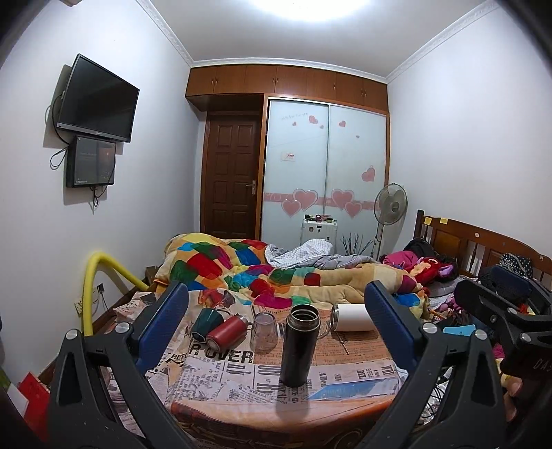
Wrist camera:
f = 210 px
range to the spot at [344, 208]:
2.440 m
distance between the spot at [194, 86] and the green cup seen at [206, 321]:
2.710 m
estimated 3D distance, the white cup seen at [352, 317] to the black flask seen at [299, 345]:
0.263 m
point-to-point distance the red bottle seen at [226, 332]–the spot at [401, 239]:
2.166 m
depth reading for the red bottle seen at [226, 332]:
0.482 m
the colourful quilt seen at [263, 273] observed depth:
1.098 m
